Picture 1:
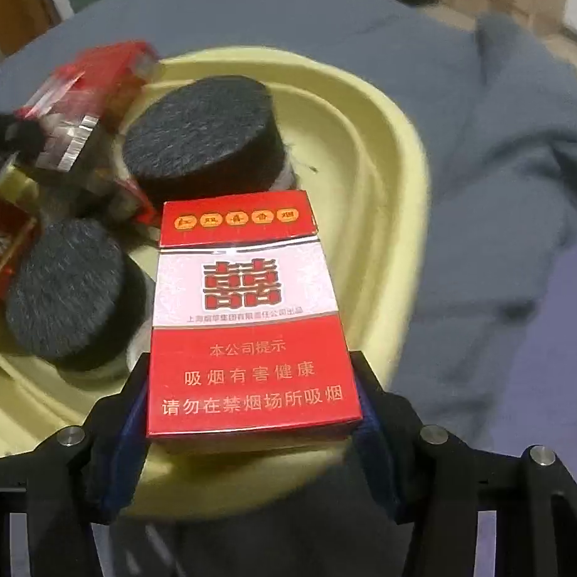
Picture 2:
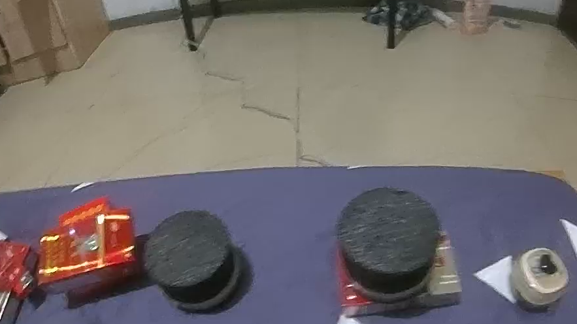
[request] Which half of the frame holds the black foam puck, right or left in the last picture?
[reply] right
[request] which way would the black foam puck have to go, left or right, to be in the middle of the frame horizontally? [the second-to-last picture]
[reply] right
